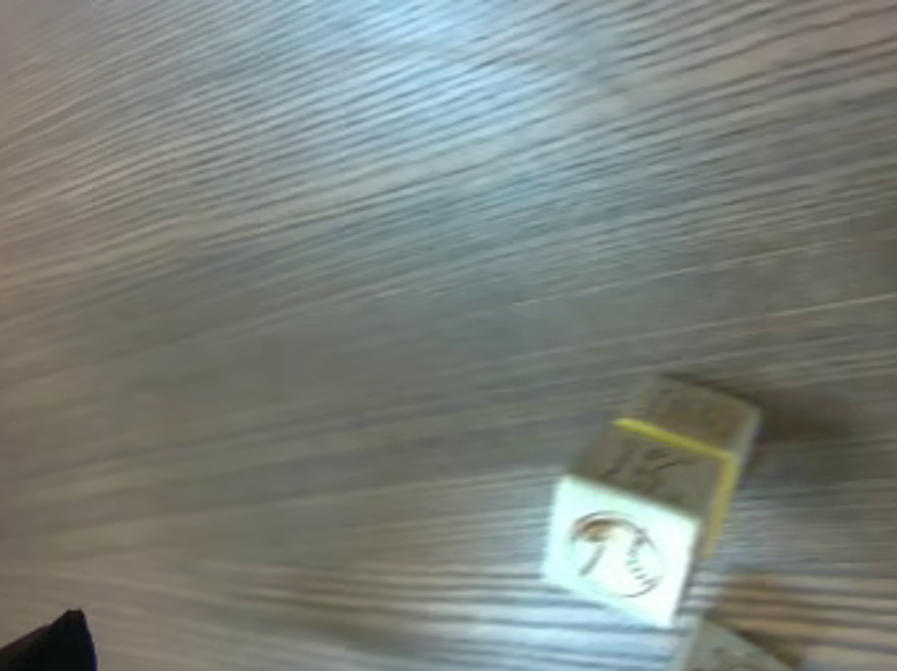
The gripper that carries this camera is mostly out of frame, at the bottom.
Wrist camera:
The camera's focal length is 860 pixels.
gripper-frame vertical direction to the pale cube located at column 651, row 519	down
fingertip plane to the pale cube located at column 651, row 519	0.073 metres
